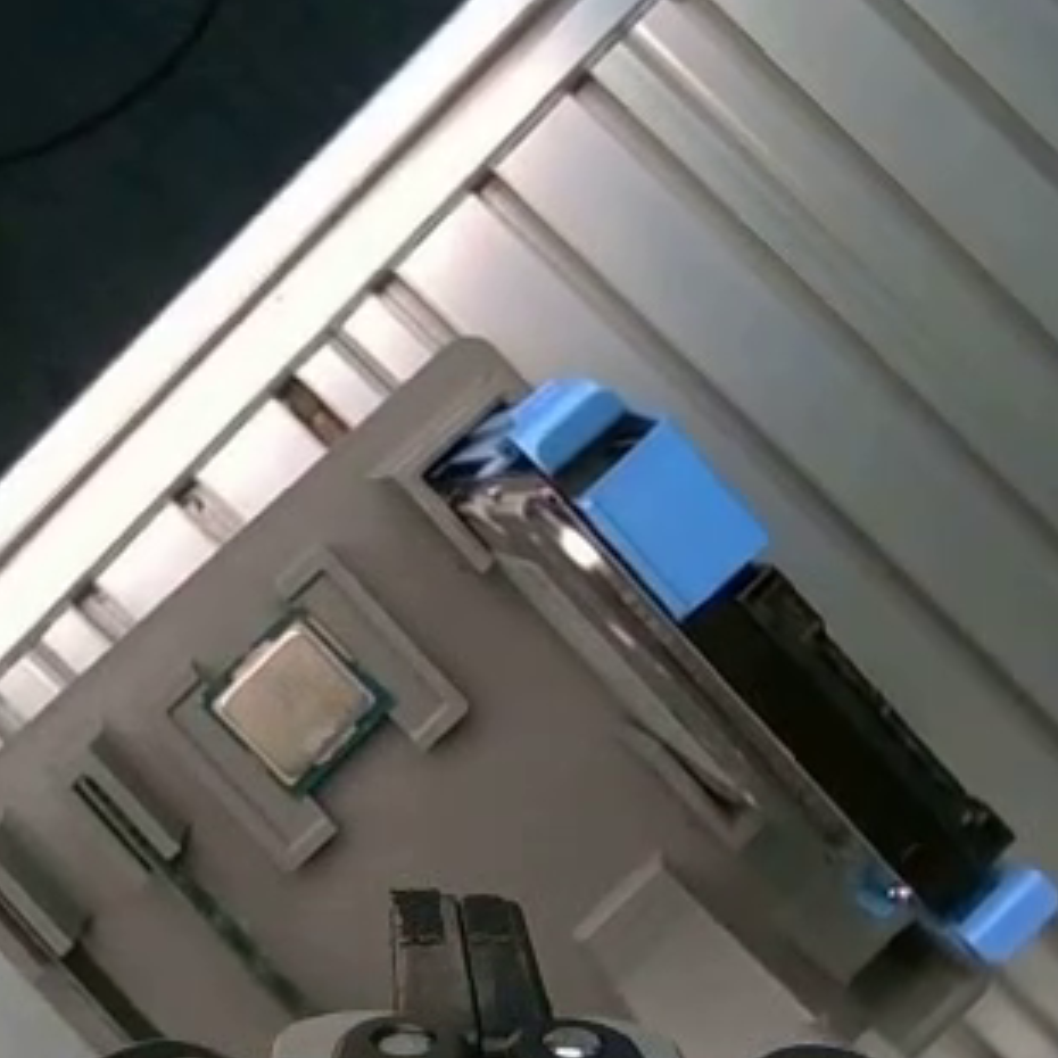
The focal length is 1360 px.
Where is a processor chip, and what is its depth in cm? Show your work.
Pixel: (295, 697)
Edges: (249, 654), (343, 753)
Apparent size = √((343 - 249)² + (753 - 654)²) = 137 px
Real size ≈ 3.6 cm
Distance from the camera = focal length · real size / apparent size = 1360 · 3.6 / 137 = 35.7 cm
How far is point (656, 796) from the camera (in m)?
0.367
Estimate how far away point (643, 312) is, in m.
0.379
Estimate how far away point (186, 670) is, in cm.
35.4
